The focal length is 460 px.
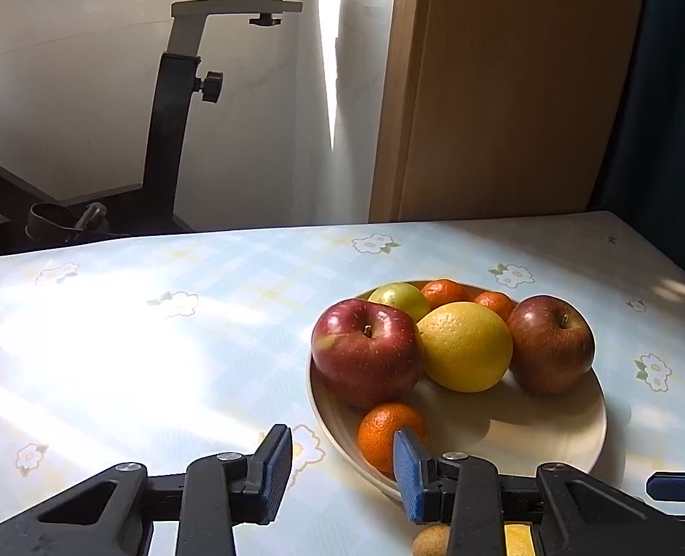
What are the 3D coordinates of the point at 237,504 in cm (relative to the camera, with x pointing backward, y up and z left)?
(-9.3, -5.1, 2.4)

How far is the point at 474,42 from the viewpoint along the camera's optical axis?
43.0 cm

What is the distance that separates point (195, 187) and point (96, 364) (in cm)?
83.6

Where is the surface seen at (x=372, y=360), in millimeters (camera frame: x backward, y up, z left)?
(-245, -44, -16)

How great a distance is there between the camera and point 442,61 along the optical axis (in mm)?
437

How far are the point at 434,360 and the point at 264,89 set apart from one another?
89.2cm

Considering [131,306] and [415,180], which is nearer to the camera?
[131,306]

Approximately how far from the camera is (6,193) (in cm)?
64.4

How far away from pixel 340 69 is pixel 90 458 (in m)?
0.65

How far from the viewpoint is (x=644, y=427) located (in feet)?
0.92

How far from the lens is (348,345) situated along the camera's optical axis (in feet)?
0.81

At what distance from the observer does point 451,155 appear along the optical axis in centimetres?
50.7

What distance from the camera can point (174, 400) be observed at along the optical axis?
0.910ft

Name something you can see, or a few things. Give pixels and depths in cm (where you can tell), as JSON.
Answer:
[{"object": "pale flowered cloth", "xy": [103, 342], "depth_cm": 31.4}, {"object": "exercise bike", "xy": [170, 132], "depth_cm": 70.0}, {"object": "wooden panel", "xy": [503, 66], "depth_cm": 45.3}, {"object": "mandarin", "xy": [389, 428]}]

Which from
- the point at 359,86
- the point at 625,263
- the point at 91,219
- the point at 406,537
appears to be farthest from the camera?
the point at 359,86

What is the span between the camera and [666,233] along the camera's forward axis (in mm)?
559

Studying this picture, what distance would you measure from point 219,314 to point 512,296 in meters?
0.26

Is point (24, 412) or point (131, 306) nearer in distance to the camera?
point (24, 412)
